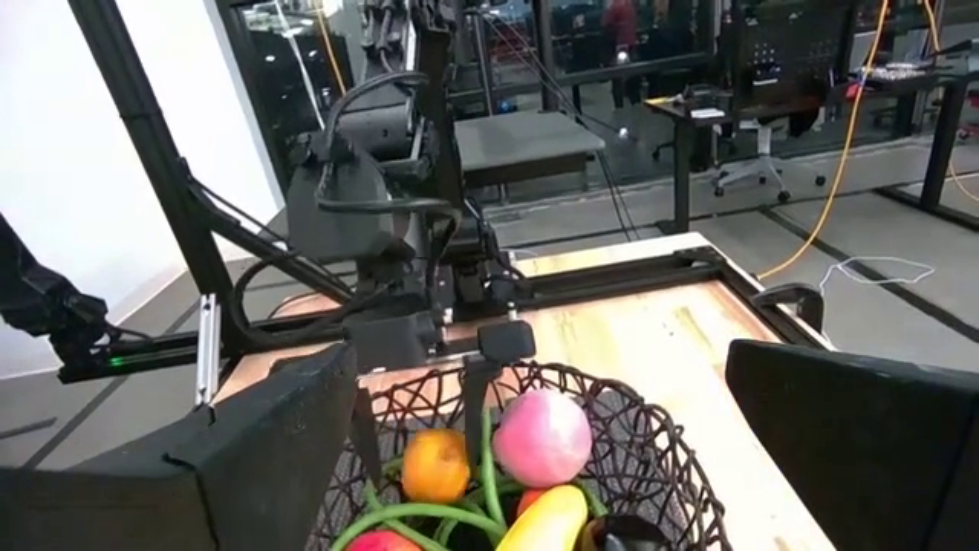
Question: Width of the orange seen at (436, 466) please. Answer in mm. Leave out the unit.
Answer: 49

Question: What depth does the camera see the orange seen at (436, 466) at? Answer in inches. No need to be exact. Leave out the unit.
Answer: 14

